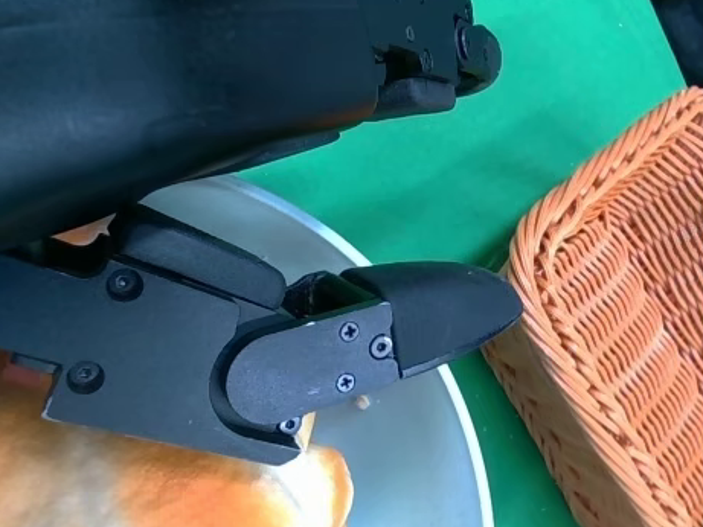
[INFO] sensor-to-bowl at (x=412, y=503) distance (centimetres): 19.4
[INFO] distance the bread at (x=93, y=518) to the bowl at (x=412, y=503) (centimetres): 11.9
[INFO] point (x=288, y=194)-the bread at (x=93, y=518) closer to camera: bread at (x=93, y=518)
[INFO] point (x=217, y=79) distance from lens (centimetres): 7.5
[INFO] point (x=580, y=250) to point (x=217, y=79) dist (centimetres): 28.6
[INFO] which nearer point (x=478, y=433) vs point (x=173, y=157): point (x=173, y=157)
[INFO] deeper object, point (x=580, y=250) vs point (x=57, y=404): point (x=580, y=250)
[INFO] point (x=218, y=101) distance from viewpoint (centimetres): 7.6
